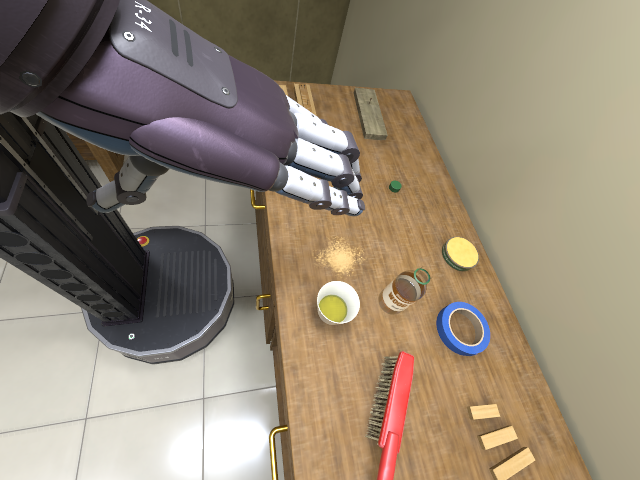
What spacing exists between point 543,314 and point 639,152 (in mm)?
359

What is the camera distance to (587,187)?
1.906ft

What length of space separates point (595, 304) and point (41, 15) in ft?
2.608

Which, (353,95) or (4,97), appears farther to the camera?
(353,95)

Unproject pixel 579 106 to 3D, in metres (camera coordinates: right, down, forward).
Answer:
(0.499, -0.257, 0.587)

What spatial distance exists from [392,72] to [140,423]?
168.9cm

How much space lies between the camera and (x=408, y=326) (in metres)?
0.665

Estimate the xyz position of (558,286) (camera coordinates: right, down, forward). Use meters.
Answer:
(0.504, 0.098, 0.645)

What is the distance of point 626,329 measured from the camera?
533 mm

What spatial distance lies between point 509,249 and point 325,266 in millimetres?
464

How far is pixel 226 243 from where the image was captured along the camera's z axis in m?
1.553

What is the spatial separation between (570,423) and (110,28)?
0.915 m

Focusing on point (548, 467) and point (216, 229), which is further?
point (216, 229)

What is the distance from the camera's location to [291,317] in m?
0.626

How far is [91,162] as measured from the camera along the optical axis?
1.634 meters

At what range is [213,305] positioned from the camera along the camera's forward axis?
115.0cm

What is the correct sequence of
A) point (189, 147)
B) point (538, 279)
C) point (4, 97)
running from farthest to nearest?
point (538, 279) > point (189, 147) > point (4, 97)

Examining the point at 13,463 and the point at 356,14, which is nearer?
the point at 13,463

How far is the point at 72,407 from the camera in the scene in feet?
3.665

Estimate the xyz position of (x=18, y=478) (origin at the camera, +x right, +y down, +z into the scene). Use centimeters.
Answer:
(-99.0, 78.3, 100.2)

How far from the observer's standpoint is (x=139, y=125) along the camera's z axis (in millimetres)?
95

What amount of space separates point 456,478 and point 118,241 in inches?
40.62

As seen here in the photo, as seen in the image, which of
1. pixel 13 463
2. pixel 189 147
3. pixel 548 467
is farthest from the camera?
pixel 13 463
